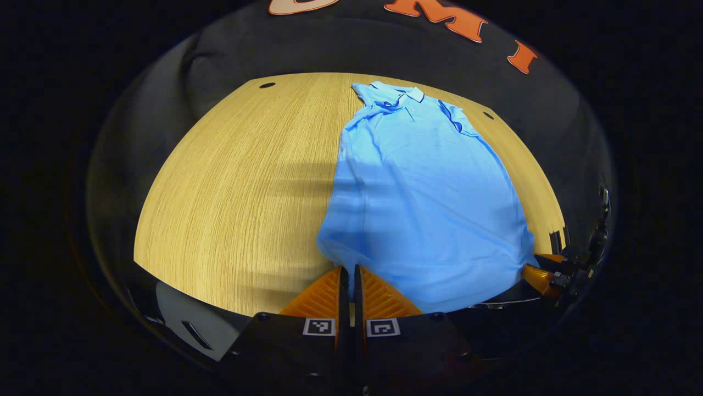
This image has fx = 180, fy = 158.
Input: What depth does the camera see pixel (322, 179) at in cm? Number only.
Output: 23.2
Input: What depth does the camera see pixel (393, 253) at in cm? Number only.
Output: 18.1
Input: What depth does the camera see the blue polo shirt at (423, 203) at in cm? Number only.
Output: 21.9
